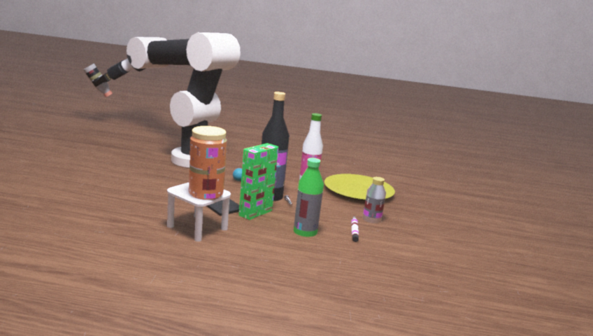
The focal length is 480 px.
How far does the box at (258,180) lie from the point of view of this shot? Reply in plain English.
=> It's about 121 centimetres away.
Give me the depth of the spot at (202,302). Reply in plain English.
=> Maybe 87 centimetres.
How much farther from the camera is the bottle at (95,78) than the marker at (354,229)? Reply in plain English.
=> By about 61 centimetres.
Where along the depth axis is the spot at (29,183), counting from the camera? Reply in plain English.
=> The camera is 130 centimetres from the spot at (29,183).
How far off is the jar at (207,162) from the bottle at (95,78)? Reply in plain English.
=> Approximately 100 centimetres.
How far is it from the box at (258,180) over to the marker at (354,229)? Reply in plain English.
=> It's about 27 centimetres.
The spot at (343,229) is how far from the camera? Reply in plain English.
=> 123 centimetres, roughly.
the depth at the jar at (207,162)? Reply in plain English.
=> Close to 104 centimetres.
